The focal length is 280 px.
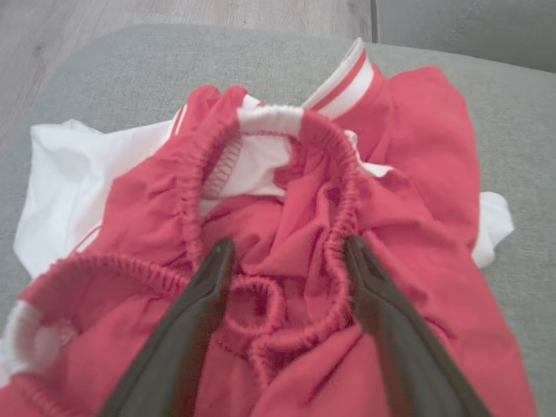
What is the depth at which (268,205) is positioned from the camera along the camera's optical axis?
0.371ft

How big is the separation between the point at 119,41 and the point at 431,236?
241 mm

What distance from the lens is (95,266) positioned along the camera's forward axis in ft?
0.333

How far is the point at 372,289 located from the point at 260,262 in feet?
0.138

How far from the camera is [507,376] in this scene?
8.3 cm

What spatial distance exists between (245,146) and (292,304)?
0.063 m

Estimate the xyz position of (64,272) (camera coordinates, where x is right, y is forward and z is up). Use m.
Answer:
(-0.075, 0.099, -0.022)

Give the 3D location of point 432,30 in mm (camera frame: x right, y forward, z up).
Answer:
(218, 392, 251)

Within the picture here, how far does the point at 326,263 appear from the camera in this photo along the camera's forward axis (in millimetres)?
97

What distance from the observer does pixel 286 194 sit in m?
0.111

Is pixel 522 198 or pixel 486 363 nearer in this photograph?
pixel 486 363

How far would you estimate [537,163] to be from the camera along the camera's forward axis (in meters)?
0.164

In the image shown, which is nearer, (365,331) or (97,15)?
(365,331)

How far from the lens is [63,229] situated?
126 millimetres

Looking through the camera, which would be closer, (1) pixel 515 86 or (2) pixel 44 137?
(2) pixel 44 137

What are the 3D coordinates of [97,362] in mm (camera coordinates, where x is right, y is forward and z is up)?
(-60, 92, -51)

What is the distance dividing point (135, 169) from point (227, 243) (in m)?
0.055

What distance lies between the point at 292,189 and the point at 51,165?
12.0 centimetres

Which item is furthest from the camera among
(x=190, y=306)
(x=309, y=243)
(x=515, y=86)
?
(x=515, y=86)

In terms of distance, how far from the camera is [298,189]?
11.1 cm

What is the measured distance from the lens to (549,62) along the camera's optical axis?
1.143 feet

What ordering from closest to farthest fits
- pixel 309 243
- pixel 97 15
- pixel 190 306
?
pixel 190 306
pixel 309 243
pixel 97 15

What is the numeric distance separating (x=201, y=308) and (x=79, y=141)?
4.33 inches
